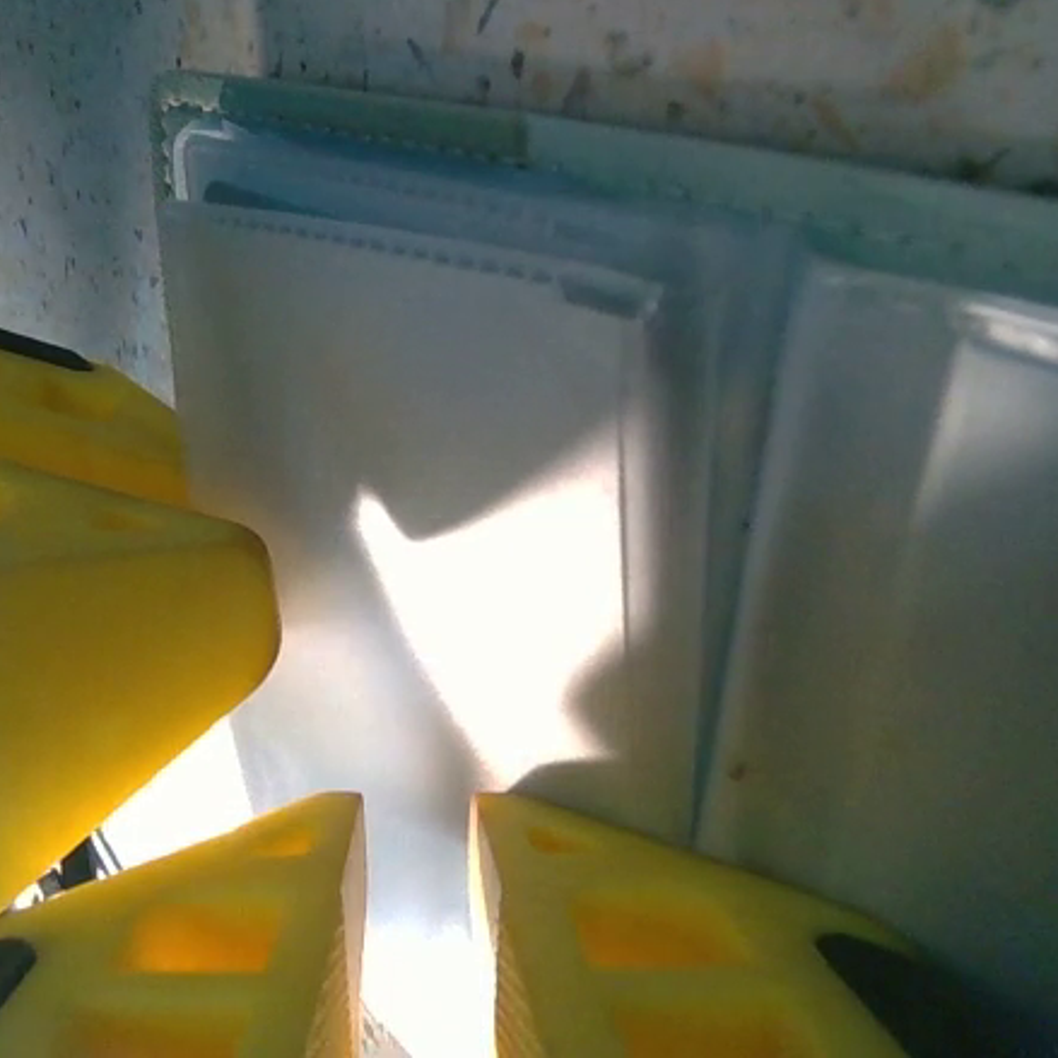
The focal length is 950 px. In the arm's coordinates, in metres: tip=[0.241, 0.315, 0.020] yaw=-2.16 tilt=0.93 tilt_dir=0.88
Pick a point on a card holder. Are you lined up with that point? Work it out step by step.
Card holder: at (451, 384)
Going straight down, the gripper lands at: (457, 819)
Offset right in the picture ≈ 0.004 m
Offset up in the picture ≈ 0.047 m
Picture right, in the arm's axes = (cos(yaw), sin(yaw)) = (cos(-2.16), sin(-2.16)) = (-0.556, -0.831)
Picture up, in the arm's axes = (-sin(yaw), cos(yaw)) = (0.831, -0.556)
Move = offset right · picture right + offset up · picture up = 0.004 · (-0.556, -0.831) + 0.047 · (0.831, -0.556) = (0.037, -0.029) m
New position = tip + move = (0.241, 0.315) + (0.037, -0.029) = (0.278, 0.286) m
Length of the move = √(0.037² + (-0.029)²) = 0.047 m
Lined up (within 0.02 m)? 0.047 ≥ 0.02, so no
